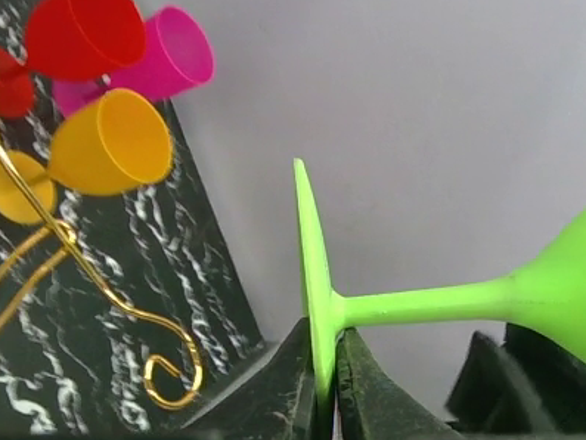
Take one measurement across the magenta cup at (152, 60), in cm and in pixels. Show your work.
Physical span ≈ 18.3 cm
Opposite edges: (60, 107), (204, 35)
Span in pixels = √((204 − 60)² + (107 − 35)²) = 161 px
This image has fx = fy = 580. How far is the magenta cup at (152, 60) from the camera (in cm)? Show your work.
Distance from the camera = focal length × physical span / span in pixels = 580 × 18.3 / 161 = 65.9 cm
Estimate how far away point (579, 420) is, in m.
0.284
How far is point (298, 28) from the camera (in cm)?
75.2
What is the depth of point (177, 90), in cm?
60.4
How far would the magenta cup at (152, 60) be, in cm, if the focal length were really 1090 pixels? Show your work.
Distance from the camera = focal length × physical span / span in pixels = 1090 × 18.3 / 161 = 123.9 cm
